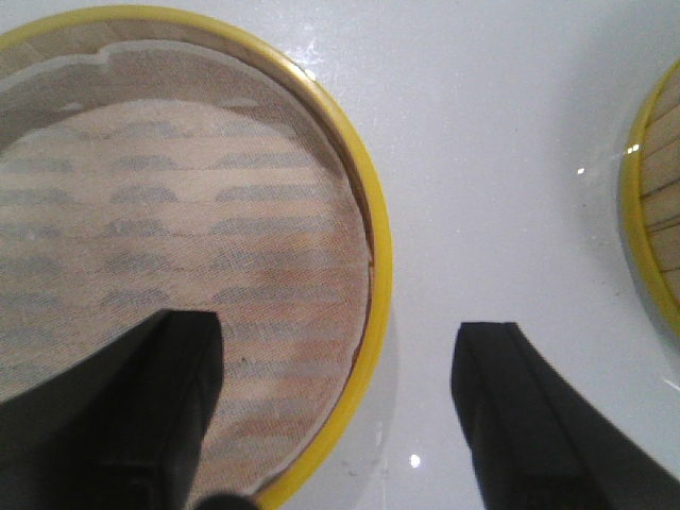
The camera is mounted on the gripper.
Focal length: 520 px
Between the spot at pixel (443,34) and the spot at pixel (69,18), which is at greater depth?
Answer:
spot at pixel (443,34)
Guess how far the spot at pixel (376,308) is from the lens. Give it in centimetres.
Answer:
20.0
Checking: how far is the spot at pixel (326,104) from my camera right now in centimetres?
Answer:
21.7
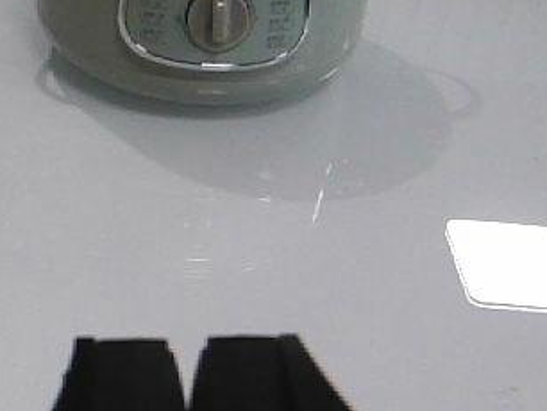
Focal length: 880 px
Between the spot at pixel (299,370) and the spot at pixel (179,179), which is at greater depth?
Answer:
spot at pixel (179,179)
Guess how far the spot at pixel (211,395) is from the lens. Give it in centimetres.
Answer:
10.8
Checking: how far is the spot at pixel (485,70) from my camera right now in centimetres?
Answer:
71.5
